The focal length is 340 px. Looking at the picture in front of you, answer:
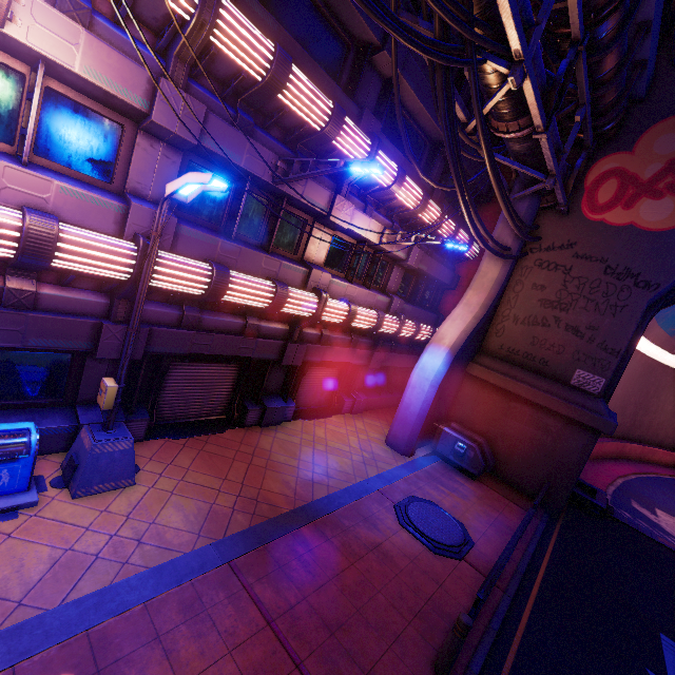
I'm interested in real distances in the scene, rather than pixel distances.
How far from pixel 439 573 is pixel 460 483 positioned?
5.06 metres

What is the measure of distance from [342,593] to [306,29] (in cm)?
1261

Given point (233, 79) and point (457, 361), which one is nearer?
point (233, 79)

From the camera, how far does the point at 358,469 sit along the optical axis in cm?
1062

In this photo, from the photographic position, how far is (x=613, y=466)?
2203cm

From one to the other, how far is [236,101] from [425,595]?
11302 mm

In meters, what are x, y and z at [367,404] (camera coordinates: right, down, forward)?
(1.42, 3.17, 15.95)

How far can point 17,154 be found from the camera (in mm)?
5527

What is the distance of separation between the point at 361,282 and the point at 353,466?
676 cm

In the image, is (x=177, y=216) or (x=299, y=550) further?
(x=177, y=216)

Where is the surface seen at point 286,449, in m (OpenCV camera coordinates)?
(-1.57, 3.44, 10.33)

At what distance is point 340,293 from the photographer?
1174cm

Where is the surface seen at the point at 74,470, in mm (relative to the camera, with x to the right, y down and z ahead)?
(-4971, 2520, 6375)

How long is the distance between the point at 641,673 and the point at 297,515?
25.7 ft

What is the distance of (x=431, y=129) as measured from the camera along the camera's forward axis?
12.5 metres

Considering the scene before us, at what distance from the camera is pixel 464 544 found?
28.5 ft

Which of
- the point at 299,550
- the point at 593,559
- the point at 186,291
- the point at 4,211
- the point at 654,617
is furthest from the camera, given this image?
the point at 593,559

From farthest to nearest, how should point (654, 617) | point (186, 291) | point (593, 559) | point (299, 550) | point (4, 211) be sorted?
point (593, 559) → point (654, 617) → point (186, 291) → point (299, 550) → point (4, 211)

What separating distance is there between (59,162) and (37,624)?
7145 mm

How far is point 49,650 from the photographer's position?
13.5 ft

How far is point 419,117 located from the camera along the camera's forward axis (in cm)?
1193

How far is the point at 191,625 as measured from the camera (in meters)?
4.88

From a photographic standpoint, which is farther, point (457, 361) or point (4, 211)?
point (457, 361)
